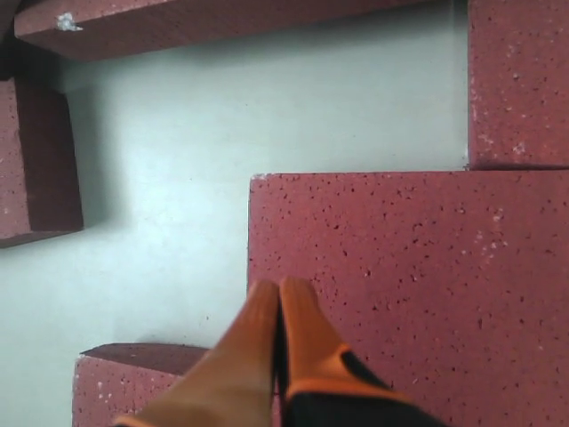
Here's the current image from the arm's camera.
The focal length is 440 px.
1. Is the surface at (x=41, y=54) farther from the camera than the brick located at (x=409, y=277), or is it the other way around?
Probably the surface at (x=41, y=54).
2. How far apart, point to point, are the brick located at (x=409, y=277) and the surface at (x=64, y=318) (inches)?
roughly 11.3 in
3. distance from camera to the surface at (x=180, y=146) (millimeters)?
Roughly 321 mm.
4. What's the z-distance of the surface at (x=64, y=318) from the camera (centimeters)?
35.9 cm or so.
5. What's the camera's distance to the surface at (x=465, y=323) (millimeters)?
Looks like 202 mm.
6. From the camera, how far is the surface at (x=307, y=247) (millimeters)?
Somewhere near 232 mm.
